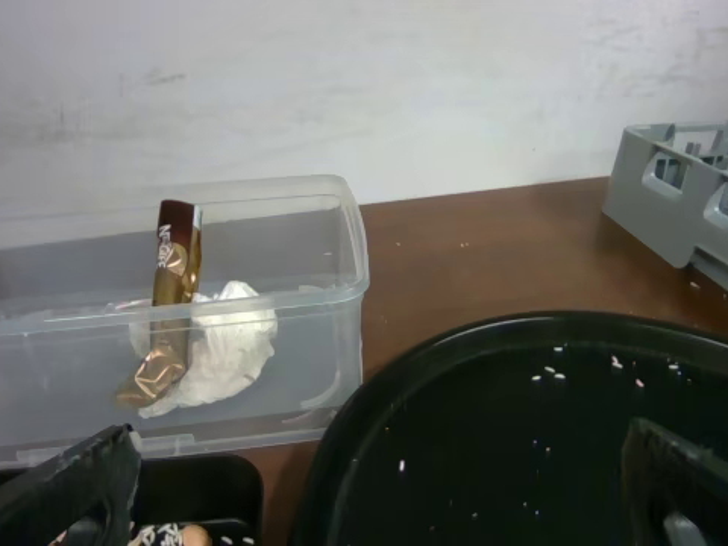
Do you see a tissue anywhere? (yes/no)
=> yes
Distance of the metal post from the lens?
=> I'd need a view that shows the metal post, and this one doesn't.
